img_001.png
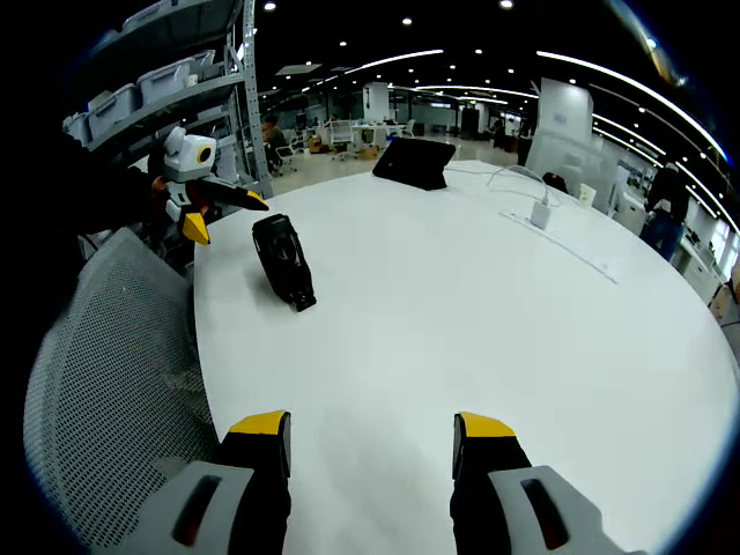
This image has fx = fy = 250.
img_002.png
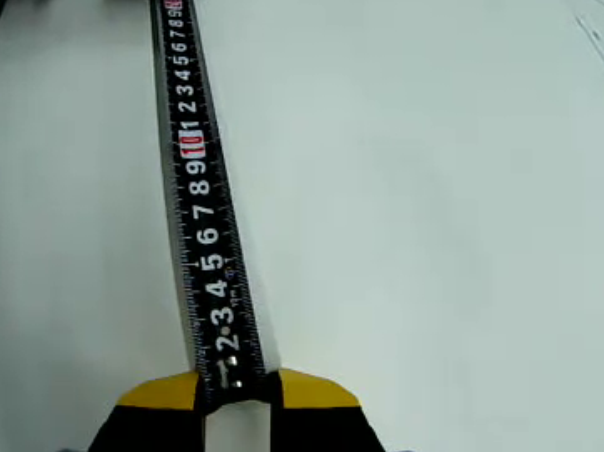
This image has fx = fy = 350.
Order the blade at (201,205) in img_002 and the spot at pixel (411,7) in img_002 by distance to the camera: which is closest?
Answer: blade at (201,205) in img_002
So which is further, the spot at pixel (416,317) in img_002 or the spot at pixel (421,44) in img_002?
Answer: spot at pixel (421,44) in img_002
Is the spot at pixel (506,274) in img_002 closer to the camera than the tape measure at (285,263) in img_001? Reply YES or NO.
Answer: YES
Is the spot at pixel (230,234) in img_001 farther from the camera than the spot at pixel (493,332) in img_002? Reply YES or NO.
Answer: YES
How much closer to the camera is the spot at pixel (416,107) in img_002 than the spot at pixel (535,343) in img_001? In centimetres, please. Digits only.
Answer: 3.6
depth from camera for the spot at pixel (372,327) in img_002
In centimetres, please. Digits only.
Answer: 14.2
